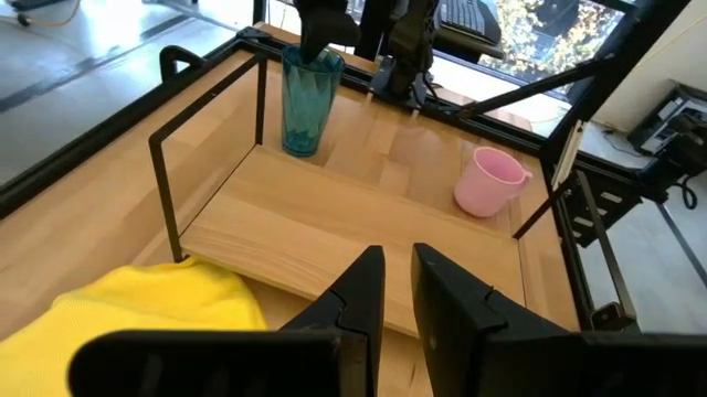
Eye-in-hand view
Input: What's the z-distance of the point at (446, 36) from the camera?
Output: 102.5 cm
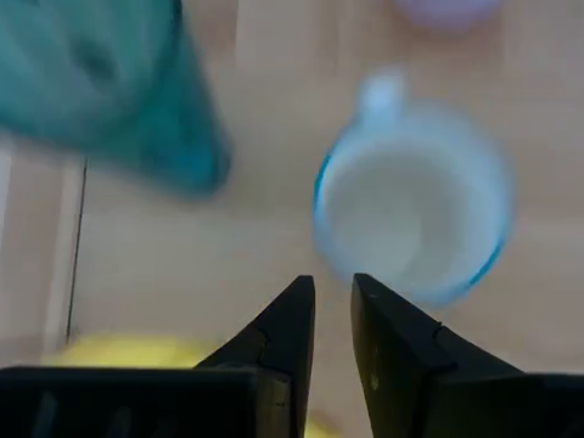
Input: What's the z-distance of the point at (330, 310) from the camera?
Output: 27.0 cm
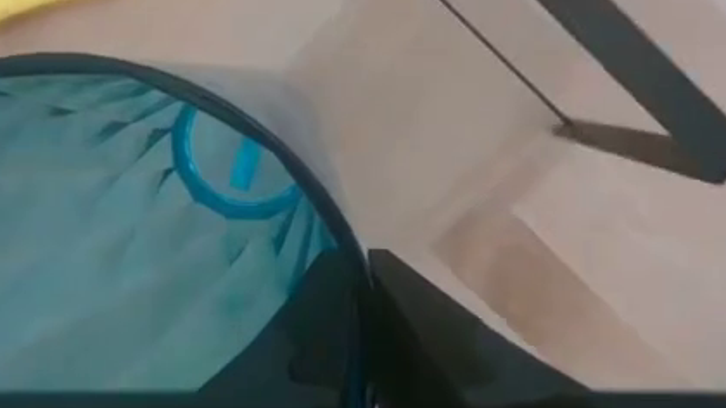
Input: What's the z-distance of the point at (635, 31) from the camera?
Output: 13.0 cm
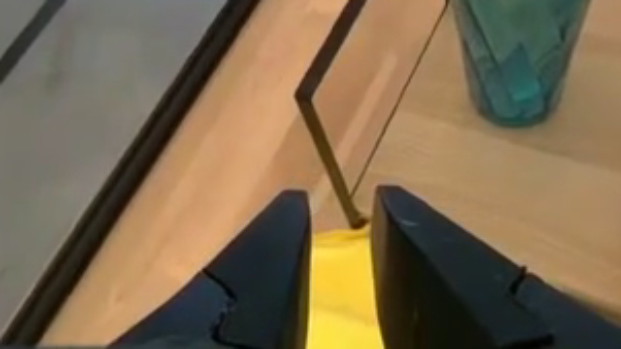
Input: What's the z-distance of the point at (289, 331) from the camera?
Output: 7.6 cm
